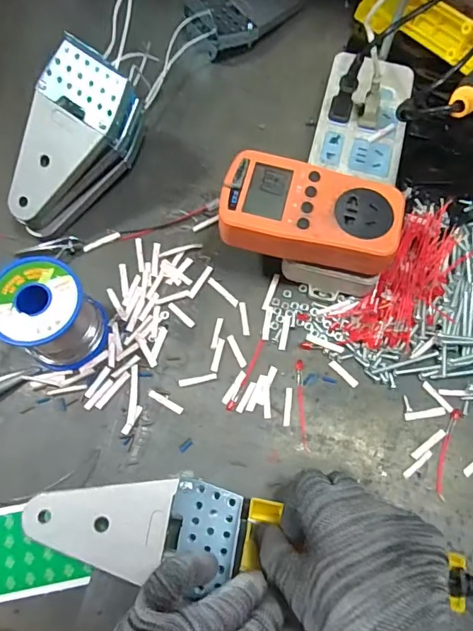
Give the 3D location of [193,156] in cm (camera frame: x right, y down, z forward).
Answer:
(-3.9, -14.6, 44.0)

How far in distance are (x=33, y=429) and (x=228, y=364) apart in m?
0.156

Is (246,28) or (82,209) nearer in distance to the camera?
(82,209)

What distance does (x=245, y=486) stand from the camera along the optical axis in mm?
322

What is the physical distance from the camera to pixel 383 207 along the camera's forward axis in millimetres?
327

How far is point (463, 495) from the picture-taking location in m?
0.315

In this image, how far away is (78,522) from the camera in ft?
0.944

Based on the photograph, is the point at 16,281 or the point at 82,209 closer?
the point at 16,281

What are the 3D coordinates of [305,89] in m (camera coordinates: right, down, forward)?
(0.069, -0.224, 0.470)

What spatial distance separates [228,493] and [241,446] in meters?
0.048

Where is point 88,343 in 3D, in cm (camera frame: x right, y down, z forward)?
(-11.6, 2.3, 36.4)

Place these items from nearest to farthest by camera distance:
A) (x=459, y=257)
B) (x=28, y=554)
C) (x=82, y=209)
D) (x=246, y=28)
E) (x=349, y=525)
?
(x=349, y=525)
(x=28, y=554)
(x=459, y=257)
(x=82, y=209)
(x=246, y=28)

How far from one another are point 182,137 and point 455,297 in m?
0.288

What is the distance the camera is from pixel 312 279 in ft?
1.190

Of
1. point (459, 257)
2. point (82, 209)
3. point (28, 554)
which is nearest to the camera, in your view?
point (28, 554)

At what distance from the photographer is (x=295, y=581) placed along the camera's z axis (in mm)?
244

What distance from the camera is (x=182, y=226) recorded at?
41.2 centimetres

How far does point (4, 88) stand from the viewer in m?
0.506

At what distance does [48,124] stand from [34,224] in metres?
0.080

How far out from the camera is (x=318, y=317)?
367 millimetres

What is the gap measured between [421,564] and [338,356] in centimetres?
16.3

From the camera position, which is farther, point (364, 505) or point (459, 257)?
point (459, 257)

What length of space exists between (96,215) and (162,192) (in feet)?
0.206
